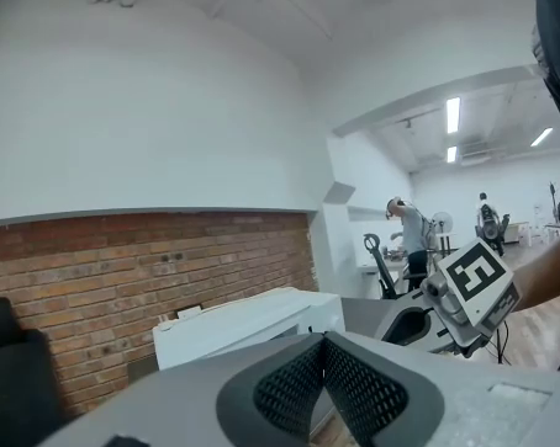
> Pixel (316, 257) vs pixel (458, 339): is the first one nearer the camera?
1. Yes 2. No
2.
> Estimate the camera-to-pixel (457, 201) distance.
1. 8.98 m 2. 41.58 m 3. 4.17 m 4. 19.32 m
3.
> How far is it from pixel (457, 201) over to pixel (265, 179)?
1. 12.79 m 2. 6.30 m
2.
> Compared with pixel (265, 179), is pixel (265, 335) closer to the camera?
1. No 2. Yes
2.
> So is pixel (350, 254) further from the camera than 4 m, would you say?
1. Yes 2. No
2.
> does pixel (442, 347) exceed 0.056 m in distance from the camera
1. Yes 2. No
1.
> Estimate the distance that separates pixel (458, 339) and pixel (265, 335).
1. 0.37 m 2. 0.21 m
1.
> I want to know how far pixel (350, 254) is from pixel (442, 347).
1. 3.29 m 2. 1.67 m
2.
